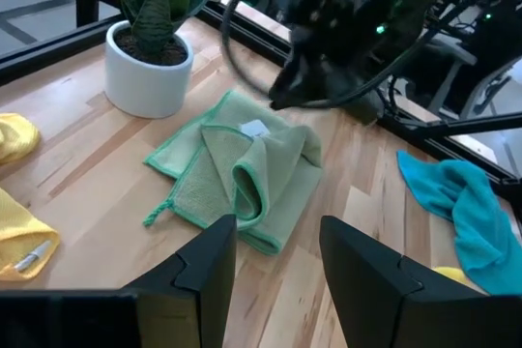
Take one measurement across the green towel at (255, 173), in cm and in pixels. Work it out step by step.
True span ≈ 20.2 cm
Edge pixels: (156, 150), (314, 187)
Span in pixels = √((314 - 156)² + (187 - 150)²) = 162 px
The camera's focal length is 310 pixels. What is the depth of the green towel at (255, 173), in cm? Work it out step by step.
Depth = focal length × true span / span in pixels = 310 × 20.2 / 162 = 38.7 cm
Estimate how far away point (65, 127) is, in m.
0.329
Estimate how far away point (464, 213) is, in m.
0.457
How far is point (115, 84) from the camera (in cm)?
35.6
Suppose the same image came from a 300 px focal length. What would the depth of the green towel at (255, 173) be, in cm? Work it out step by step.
Depth = focal length × true span / span in pixels = 300 × 20.2 / 162 = 37.4 cm
